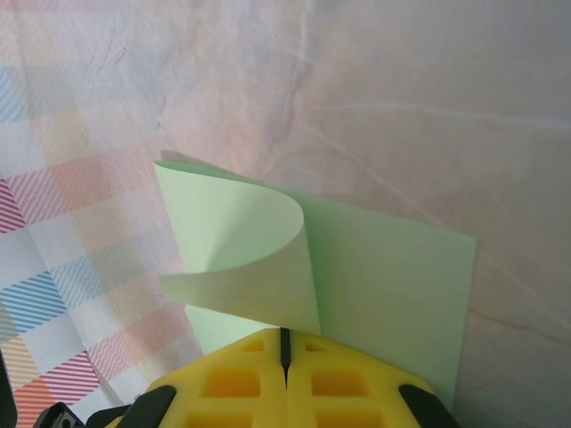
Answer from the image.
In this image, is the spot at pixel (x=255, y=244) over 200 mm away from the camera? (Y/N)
N.
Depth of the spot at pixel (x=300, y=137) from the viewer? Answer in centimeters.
Looks like 6.6 cm.
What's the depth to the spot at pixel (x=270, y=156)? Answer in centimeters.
The camera is 7.4 cm from the spot at pixel (x=270, y=156).
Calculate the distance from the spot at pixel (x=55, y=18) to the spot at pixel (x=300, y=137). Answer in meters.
That's roughly 0.128 m.
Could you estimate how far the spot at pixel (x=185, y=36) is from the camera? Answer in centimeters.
About 7.9 cm.
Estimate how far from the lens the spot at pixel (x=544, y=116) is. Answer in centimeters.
Roughly 3.8 cm from the viewpoint.
